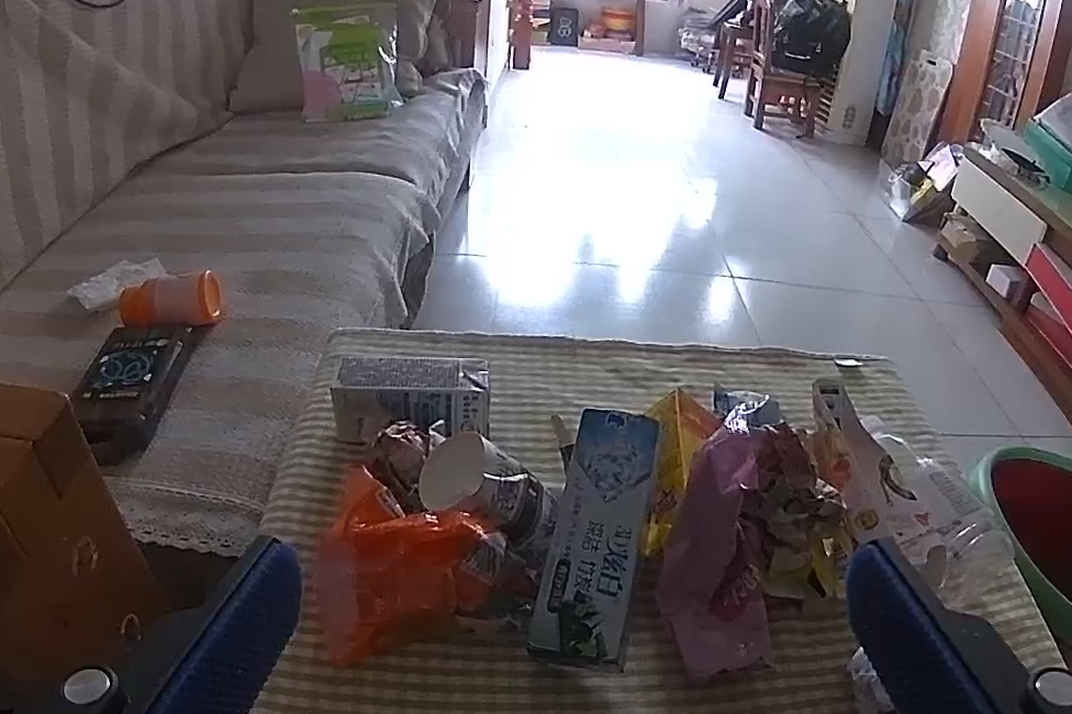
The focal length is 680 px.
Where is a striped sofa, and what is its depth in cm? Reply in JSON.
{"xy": [137, 192], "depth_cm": 97.5}
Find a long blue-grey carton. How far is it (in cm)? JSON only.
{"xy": [594, 540], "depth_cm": 35.4}
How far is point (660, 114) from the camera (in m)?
3.02
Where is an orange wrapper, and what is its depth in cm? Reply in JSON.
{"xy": [398, 577], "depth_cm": 33.5}
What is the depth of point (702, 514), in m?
0.34
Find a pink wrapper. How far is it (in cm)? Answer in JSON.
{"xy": [725, 561], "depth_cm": 34.1}
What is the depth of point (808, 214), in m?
2.18
